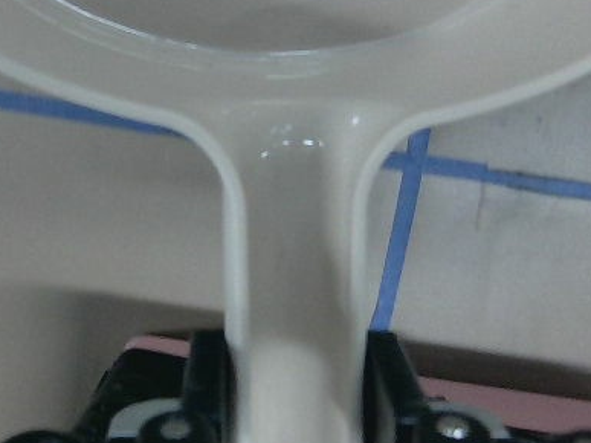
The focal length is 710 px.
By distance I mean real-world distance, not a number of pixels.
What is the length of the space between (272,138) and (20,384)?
0.273 meters

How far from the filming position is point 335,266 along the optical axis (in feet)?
0.511

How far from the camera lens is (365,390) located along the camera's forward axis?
0.151 metres

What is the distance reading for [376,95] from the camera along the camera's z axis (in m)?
0.166

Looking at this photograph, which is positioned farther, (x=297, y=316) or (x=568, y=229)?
(x=568, y=229)

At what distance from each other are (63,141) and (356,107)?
0.734 ft

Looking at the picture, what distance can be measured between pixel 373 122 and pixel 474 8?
67 mm

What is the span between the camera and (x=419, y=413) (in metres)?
0.117

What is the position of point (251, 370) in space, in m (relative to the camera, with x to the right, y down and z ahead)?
(-0.010, 0.032, 0.153)

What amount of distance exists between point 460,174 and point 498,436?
10.15 inches

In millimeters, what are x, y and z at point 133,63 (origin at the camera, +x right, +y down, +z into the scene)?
(-42, -41, 179)

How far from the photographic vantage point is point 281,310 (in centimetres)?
15.4

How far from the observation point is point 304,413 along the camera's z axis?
15.4 centimetres

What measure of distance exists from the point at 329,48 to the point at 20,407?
0.905 feet

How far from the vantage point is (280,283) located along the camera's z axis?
154 millimetres

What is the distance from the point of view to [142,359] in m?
0.349

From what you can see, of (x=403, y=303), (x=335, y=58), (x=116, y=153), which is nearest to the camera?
(x=335, y=58)

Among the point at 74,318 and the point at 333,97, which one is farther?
the point at 74,318

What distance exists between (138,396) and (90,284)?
0.073 meters

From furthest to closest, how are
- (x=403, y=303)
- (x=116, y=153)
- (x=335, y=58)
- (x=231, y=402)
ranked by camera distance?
(x=403, y=303) > (x=116, y=153) > (x=335, y=58) > (x=231, y=402)

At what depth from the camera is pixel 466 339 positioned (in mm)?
374

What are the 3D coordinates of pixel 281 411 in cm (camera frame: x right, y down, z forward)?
(-0.3, 4.1, 15.4)

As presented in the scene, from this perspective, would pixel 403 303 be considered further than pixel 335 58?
Yes
